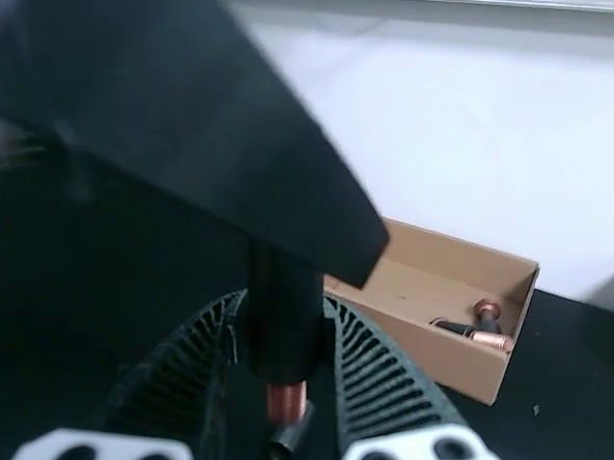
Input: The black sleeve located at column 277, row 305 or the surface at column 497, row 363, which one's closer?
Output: The black sleeve located at column 277, row 305
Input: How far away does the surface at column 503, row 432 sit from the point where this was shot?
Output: 27.8 centimetres
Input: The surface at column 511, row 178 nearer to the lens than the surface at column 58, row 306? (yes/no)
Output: No
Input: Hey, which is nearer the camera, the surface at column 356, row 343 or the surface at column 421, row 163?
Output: The surface at column 356, row 343
